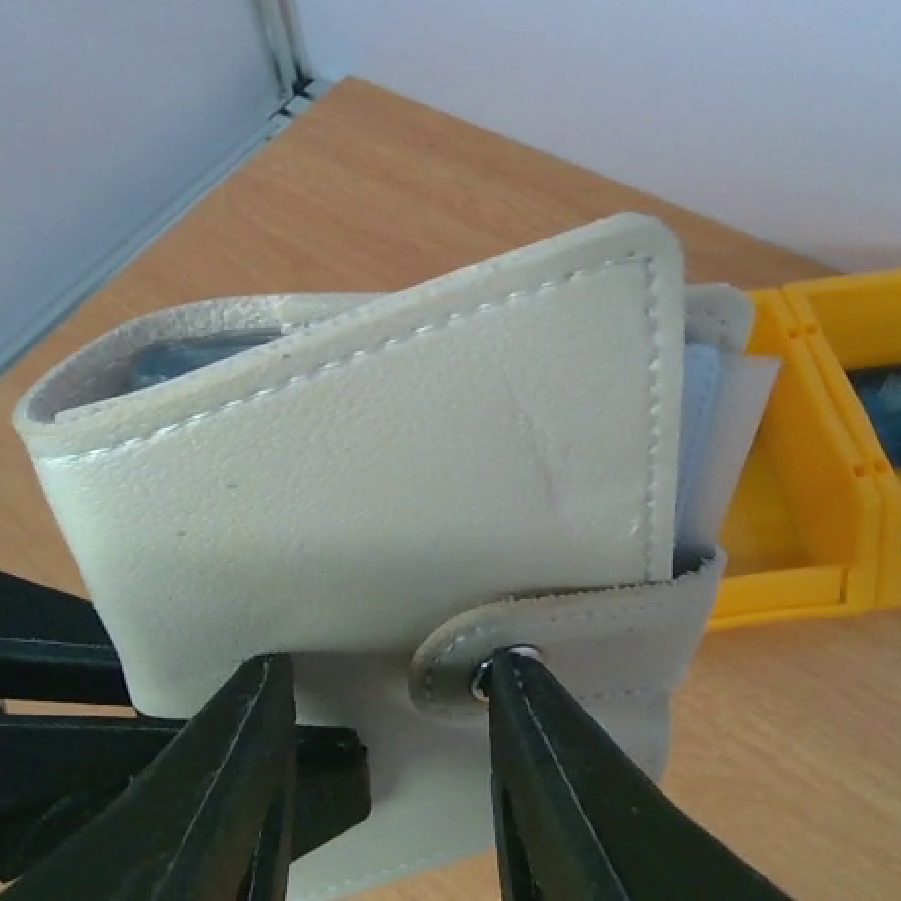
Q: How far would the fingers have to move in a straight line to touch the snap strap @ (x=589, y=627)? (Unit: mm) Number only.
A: 26
